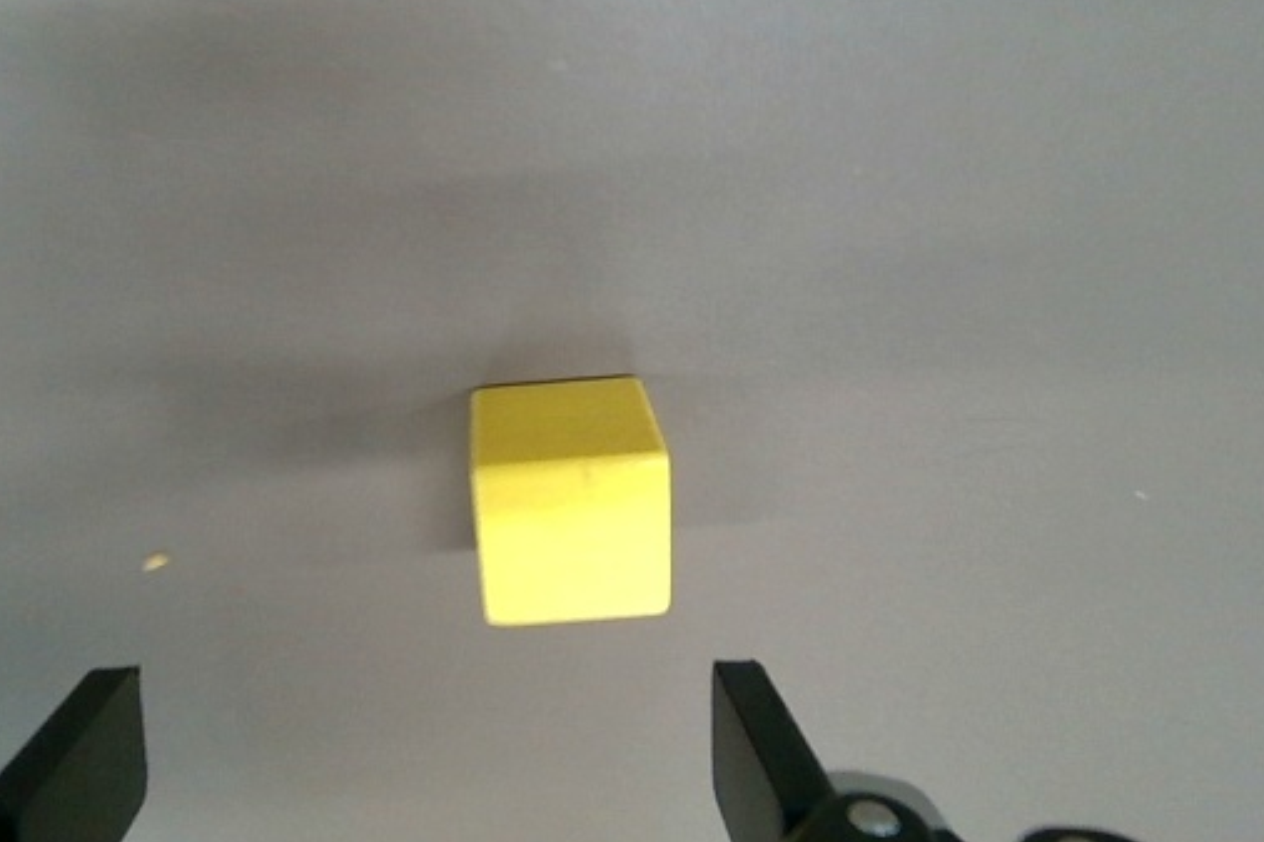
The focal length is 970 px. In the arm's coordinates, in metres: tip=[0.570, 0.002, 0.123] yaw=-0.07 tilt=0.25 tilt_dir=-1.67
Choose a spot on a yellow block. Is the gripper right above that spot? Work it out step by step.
Yellow block: pixel (567, 499)
Spot straight below the gripper: (454, 372)
Offset right in the image ≈ 0.030 m
Offset up in the image ≈ -0.016 m
Image right, in the arm's axes = (cos(yaw), sin(yaw)) = (cos(-0.07), sin(-0.07)) = (0.998, -0.070)
Image up, in the arm's axes = (-sin(yaw), cos(yaw)) = (0.070, 0.998)
Move = offset right × image right + offset up × image up = 0.030 × (0.998, -0.070) + (-0.016) × (0.070, 0.998) = (0.029, -0.018) m
Target = tip + move = (0.570, 0.002) + (0.029, -0.018) = (0.599, -0.016) m
Distance to move = √(0.029² + (-0.018)²) = 0.034 m
Lined up (within 0.02 m)? 0.034 ≥ 0.02, so no
